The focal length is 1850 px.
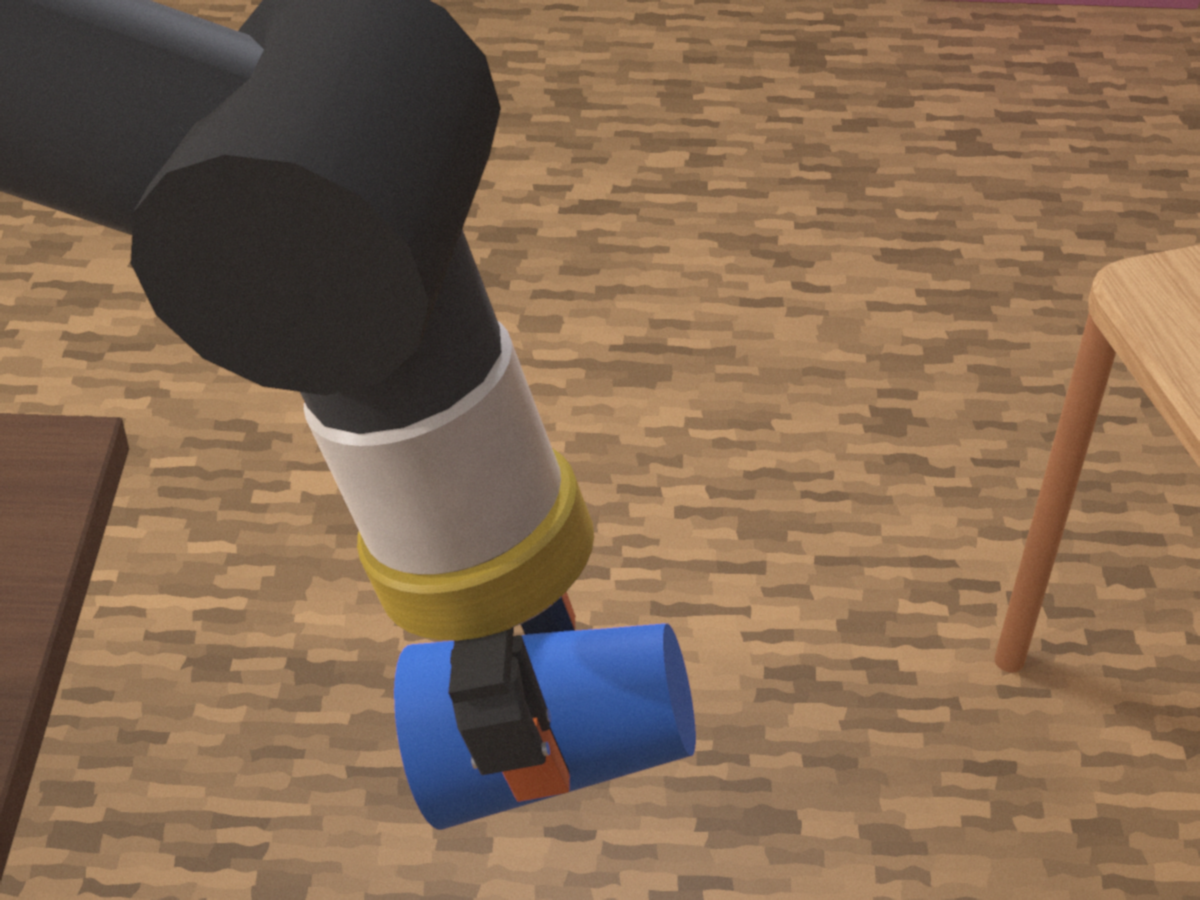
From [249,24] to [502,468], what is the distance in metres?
0.155

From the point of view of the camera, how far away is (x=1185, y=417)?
1.301m

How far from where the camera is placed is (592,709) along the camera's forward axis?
65.6 centimetres

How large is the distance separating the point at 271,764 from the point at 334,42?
1.189m

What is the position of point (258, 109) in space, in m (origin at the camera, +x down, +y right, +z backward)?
(-0.092, -0.093, -0.501)

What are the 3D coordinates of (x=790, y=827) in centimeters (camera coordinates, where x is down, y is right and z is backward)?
(32.5, 16.4, -159.1)

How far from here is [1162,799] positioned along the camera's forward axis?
5.309 feet

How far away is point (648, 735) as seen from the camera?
657 millimetres

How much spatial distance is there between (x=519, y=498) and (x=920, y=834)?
1.087 metres

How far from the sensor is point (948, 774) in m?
1.632

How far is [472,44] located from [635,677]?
23.1 centimetres

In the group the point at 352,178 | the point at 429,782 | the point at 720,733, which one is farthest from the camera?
the point at 720,733

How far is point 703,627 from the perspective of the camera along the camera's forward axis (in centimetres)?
174.4

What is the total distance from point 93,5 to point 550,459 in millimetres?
201

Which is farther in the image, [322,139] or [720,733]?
[720,733]

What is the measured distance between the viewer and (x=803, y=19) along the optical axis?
8.140 ft

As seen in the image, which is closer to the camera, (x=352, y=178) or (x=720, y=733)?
(x=352, y=178)

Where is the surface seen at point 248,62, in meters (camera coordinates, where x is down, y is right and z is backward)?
(-0.109, -0.099, -0.521)

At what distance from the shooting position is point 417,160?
1.687 feet

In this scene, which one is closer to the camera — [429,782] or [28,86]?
[28,86]

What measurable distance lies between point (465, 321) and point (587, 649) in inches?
6.25

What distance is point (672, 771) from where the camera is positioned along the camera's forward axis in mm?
1629

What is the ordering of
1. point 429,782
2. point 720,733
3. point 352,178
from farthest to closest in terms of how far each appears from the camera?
point 720,733 > point 429,782 > point 352,178
